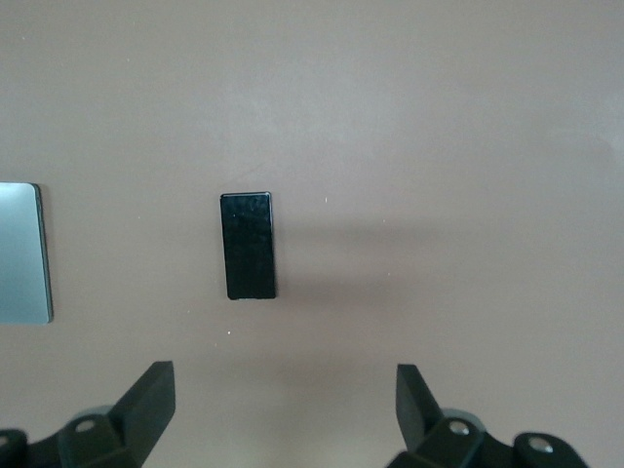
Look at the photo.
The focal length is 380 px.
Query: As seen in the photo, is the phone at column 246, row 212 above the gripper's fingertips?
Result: yes
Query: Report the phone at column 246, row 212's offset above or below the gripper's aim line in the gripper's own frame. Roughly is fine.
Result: up by 5cm
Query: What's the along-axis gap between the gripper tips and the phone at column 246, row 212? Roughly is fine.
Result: 39cm
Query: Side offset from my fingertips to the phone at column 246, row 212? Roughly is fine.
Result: left by 8cm
